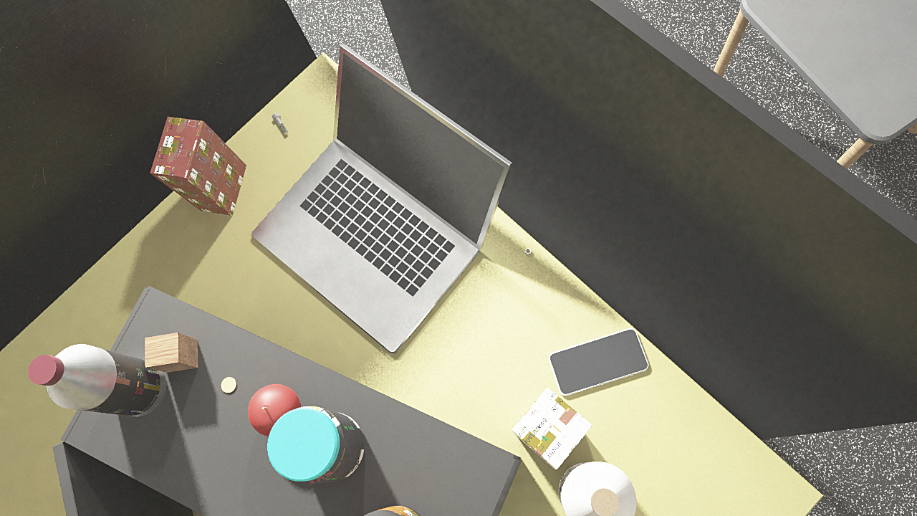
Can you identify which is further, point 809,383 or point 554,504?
point 809,383

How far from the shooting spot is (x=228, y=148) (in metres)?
1.240

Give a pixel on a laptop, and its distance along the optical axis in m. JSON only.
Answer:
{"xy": [386, 206], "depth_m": 1.254}

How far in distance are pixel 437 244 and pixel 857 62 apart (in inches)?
38.75

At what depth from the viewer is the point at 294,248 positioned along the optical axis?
4.104ft

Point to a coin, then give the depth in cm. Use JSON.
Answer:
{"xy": [228, 385], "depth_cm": 89.9}

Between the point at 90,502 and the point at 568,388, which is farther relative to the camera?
the point at 568,388

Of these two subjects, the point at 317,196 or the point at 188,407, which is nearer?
the point at 188,407

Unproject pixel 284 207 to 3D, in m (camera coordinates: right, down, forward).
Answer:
(-0.305, -0.088, 1.274)

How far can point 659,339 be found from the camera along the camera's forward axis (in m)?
1.754

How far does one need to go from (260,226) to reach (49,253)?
40.5 centimetres

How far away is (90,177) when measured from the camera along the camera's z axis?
4.164ft

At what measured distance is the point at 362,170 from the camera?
1.277 m

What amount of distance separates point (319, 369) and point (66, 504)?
13.58 inches

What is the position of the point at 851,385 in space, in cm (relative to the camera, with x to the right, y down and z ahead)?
(59.4, 19.2, 109.9)

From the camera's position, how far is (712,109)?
0.813m

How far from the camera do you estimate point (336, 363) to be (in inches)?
47.25

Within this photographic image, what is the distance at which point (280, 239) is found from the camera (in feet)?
4.127

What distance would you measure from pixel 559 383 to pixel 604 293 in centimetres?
71.6
